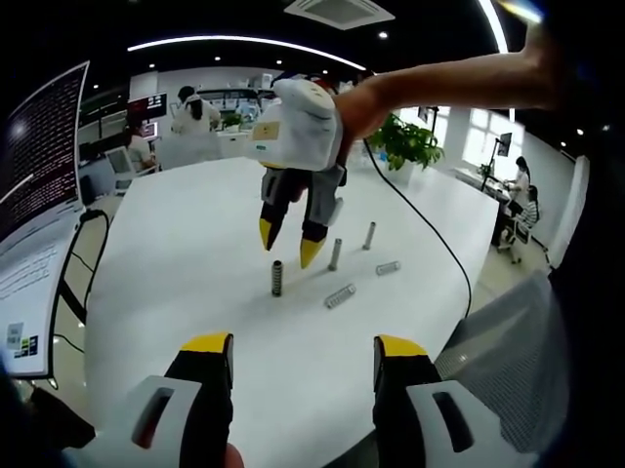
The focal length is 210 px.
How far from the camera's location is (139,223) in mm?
415

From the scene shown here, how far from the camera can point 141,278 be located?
0.896 ft

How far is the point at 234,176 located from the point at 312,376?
2.427 ft

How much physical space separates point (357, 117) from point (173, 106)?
19.921ft

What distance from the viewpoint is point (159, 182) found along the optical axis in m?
0.68

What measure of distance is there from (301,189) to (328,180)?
55mm

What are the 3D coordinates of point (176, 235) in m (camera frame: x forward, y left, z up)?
(0.390, 0.288, 0.017)

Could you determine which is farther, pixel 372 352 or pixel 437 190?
pixel 437 190

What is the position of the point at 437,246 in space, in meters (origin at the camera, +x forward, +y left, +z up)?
(0.451, -0.327, -0.008)

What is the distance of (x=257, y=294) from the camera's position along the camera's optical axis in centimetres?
28.8

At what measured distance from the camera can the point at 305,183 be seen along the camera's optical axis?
241mm

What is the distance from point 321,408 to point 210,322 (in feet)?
0.57

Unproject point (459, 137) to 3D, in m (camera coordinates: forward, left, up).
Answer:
(3.738, -3.912, 2.711)

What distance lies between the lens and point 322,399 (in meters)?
0.17

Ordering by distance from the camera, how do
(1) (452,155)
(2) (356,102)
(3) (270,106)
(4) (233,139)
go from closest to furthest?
1. (3) (270,106)
2. (2) (356,102)
3. (4) (233,139)
4. (1) (452,155)

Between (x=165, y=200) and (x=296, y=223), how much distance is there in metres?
0.44

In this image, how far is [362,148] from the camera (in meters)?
1.04

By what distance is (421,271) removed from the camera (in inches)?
14.34

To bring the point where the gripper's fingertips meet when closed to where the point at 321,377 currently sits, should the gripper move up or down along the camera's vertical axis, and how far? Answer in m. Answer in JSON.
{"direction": "down", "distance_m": 0.092}

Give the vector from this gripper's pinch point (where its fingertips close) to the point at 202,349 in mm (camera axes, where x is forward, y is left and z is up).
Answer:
(-37, 53, 9)

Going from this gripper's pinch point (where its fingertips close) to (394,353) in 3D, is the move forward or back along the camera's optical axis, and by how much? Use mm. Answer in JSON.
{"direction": "back", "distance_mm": 32}

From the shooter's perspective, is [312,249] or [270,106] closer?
[270,106]

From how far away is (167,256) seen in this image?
330 millimetres

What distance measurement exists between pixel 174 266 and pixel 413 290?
16.64 inches

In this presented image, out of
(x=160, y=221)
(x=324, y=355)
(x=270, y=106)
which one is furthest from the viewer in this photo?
(x=160, y=221)

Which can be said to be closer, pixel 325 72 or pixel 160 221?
pixel 160 221

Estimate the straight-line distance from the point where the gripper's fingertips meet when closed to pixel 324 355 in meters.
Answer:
0.13
